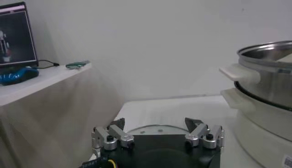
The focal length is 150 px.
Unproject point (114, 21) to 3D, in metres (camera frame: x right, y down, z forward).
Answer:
(-0.133, -0.261, 0.608)

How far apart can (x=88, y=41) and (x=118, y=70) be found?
0.599ft

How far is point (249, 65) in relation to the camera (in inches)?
10.92

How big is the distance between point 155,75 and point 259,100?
42.8 centimetres

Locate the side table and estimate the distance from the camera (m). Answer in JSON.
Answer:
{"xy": [41, 81], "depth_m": 0.356}

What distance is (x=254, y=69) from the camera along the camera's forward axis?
10.42 inches

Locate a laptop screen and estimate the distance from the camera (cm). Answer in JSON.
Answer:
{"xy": [17, 34], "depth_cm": 61.7}

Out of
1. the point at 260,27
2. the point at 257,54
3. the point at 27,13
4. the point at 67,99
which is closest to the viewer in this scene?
the point at 257,54

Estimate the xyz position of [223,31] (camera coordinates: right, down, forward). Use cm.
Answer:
(28.6, -19.9, 55.7)

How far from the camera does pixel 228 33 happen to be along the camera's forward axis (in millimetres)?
556

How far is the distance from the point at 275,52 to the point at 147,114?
1.389 ft

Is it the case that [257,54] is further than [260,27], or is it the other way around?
[260,27]

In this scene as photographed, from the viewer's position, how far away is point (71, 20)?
25.01 inches

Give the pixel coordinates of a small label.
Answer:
(287, 160)

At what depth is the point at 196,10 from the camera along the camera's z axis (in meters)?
0.55

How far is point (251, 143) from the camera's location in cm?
30.9

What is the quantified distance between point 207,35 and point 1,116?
1182 mm

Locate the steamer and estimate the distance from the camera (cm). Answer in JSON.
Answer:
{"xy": [268, 91], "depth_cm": 24.8}

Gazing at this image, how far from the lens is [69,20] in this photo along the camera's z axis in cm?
63.6

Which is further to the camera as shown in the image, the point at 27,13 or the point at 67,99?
the point at 67,99

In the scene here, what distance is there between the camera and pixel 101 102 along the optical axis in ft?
2.43
